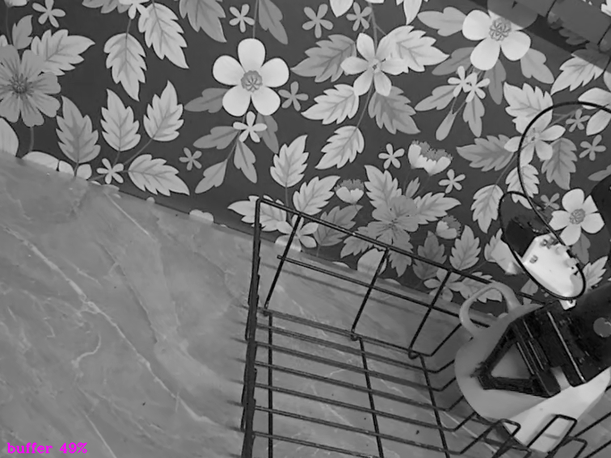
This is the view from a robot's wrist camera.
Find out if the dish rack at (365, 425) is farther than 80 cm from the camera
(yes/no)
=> no
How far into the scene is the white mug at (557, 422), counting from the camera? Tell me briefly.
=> The depth is 55.0 cm.
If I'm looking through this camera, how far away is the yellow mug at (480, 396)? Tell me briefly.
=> It's about 51.4 cm away.
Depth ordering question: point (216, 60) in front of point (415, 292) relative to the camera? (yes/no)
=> yes
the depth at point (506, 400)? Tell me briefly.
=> Estimated at 50.4 cm.
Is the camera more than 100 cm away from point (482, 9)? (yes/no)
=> no
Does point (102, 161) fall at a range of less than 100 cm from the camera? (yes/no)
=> yes
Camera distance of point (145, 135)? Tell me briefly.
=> The camera is 68.0 cm from point (145, 135).
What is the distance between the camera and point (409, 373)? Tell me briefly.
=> Around 64.0 cm.
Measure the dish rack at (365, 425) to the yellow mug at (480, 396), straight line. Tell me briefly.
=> Around 11.9 cm, point to point.
